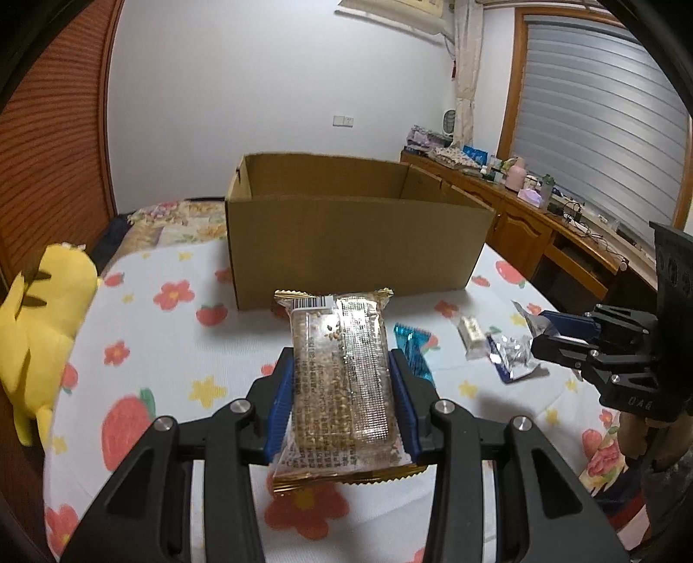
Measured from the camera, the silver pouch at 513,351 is 0.24 m away.
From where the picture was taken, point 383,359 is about 0.11 m away.
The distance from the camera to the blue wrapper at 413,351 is 0.23 m.
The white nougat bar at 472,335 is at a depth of 0.26 m.
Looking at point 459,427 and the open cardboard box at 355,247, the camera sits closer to point 459,427.
